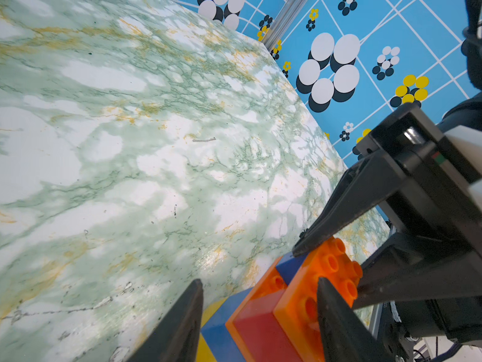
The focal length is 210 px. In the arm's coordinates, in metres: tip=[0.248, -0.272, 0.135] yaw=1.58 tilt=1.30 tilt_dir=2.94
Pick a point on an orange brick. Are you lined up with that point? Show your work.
Orange brick: pixel (301, 302)
Spot straight below the gripper: (164, 327)
Offset right in the image ≈ 0.024 m
Offset up in the image ≈ -0.002 m
Image right, in the arm's axes = (cos(yaw), sin(yaw)) = (cos(1.58), sin(1.58)) = (-0.009, 1.000)
Image up, in the arm's axes = (-sin(yaw), cos(yaw)) = (-1.000, -0.009)
Move = offset right × image right + offset up × image up = 0.024 × (-0.009, 1.000) + (-0.002) × (-1.000, -0.009) = (0.002, 0.024) m
Target = tip + move = (0.248, -0.272) + (0.002, 0.024) = (0.250, -0.248) m
Distance to move = √(0.002² + 0.024²) = 0.024 m
Lined up (within 0.02 m)? 0.024 ≥ 0.02, so no
